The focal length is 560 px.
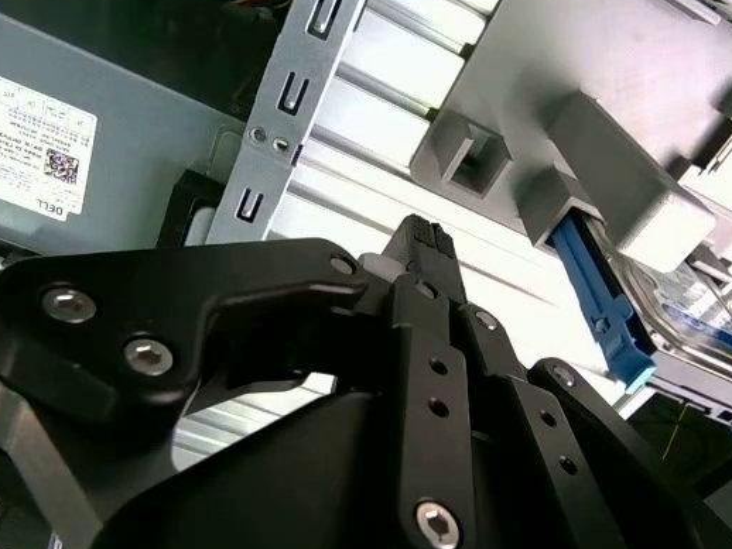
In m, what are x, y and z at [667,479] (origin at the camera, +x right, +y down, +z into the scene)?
(0.054, 0.037, 0.096)

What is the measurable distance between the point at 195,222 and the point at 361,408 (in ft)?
0.373

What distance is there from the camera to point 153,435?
0.072 metres

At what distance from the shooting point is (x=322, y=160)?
1.145 feet

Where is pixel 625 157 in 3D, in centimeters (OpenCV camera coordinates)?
(11.3, -5.1, 23.9)

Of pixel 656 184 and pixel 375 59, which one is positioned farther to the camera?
pixel 375 59

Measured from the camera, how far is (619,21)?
29.4cm

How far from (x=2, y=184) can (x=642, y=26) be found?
1.004 ft

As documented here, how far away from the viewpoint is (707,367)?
229mm

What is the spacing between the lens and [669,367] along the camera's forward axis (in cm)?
22.7

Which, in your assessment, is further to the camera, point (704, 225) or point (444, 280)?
point (704, 225)

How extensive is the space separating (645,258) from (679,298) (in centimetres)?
8.4

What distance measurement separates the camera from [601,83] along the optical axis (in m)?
0.312

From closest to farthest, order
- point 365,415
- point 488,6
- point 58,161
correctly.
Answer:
point 365,415
point 58,161
point 488,6

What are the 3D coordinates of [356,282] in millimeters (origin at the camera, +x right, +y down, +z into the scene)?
(-2, 2, 113)

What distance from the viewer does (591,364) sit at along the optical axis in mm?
433

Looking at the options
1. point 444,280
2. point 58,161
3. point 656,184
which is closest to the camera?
point 444,280

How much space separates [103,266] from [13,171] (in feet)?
0.433

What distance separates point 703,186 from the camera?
33.1 cm

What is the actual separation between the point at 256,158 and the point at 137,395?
11.0cm

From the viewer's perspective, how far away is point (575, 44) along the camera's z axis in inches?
11.88

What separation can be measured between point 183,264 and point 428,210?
0.285m
